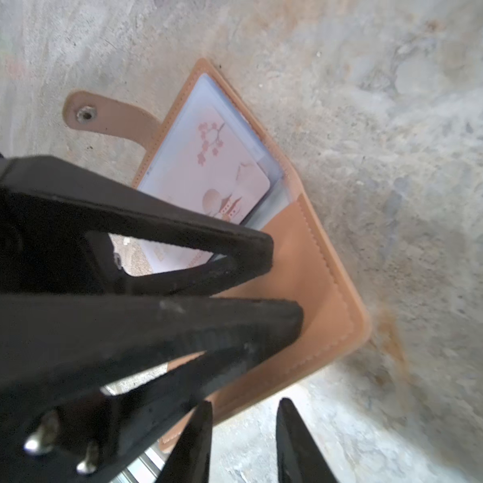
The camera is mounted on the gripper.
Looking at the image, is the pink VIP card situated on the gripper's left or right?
left

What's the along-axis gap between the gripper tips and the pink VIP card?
9.0 cm

